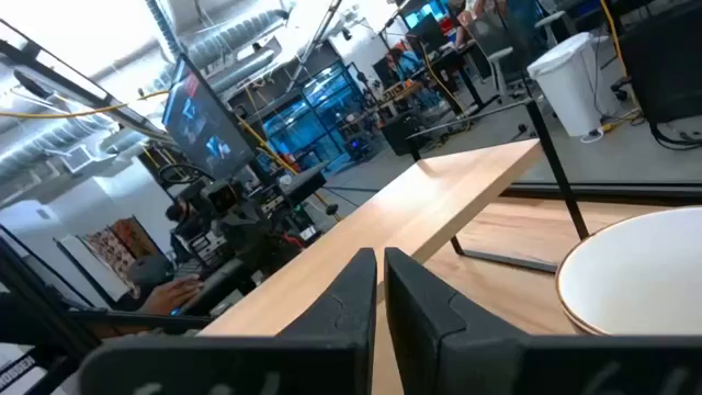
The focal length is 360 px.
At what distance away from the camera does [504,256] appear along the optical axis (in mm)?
438

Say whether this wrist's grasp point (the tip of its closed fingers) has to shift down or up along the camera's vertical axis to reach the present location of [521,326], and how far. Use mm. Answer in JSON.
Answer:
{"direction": "down", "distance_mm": 100}

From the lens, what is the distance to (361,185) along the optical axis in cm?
492.4

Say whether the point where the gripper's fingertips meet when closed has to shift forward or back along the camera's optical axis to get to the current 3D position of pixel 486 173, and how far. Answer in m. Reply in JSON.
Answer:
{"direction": "forward", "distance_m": 0.194}

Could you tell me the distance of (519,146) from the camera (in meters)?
0.315

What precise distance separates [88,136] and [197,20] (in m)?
2.040

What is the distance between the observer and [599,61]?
2610mm

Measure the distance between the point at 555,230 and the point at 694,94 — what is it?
2259mm

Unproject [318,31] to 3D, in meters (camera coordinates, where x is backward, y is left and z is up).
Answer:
(-5.164, 0.424, 2.441)

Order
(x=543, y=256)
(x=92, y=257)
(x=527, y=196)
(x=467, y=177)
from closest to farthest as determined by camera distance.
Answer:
(x=467, y=177) < (x=543, y=256) < (x=527, y=196) < (x=92, y=257)

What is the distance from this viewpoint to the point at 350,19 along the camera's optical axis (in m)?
5.151

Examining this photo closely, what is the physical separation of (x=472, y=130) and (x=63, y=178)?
525.5 cm

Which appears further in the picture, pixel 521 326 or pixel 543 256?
pixel 543 256

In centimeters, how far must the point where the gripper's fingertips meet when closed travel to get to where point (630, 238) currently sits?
16.9

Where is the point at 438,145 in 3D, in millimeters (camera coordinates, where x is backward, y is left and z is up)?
(-4983, -1266, 750)

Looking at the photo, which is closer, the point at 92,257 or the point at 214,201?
the point at 214,201

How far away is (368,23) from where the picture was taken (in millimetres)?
5151

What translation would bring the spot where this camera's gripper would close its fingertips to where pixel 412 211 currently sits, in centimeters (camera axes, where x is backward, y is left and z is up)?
(-22.0, -5.0, 0.7)

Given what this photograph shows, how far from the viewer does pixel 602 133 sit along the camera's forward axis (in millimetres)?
2524

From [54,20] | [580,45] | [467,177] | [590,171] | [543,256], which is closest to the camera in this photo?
[467,177]

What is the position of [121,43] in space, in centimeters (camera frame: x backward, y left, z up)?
(-381.5, 245.1, 168.4)

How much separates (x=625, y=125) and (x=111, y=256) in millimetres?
5544

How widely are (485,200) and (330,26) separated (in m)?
5.514

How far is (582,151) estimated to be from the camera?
2.476 metres

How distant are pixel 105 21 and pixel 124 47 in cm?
54.9

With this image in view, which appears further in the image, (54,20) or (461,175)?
(54,20)

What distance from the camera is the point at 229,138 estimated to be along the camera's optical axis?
1.213m
